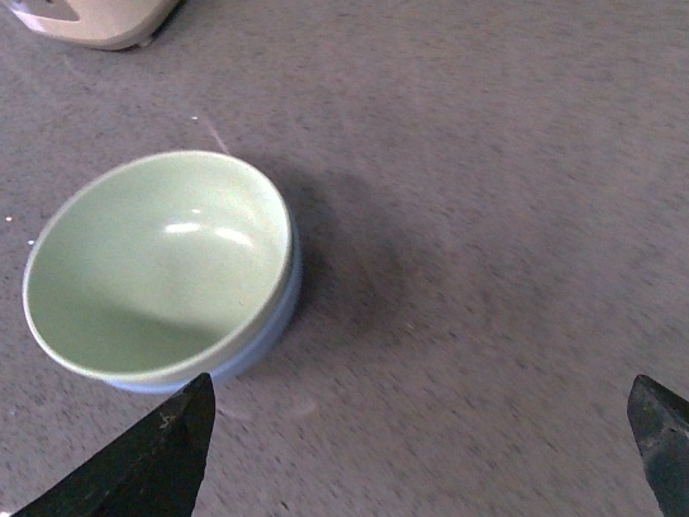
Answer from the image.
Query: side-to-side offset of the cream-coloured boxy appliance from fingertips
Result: Left: 0.226 m.
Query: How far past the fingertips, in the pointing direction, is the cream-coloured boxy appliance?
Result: 0.366 m.
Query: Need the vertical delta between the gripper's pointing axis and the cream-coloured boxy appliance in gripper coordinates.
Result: Up: 0.056 m.
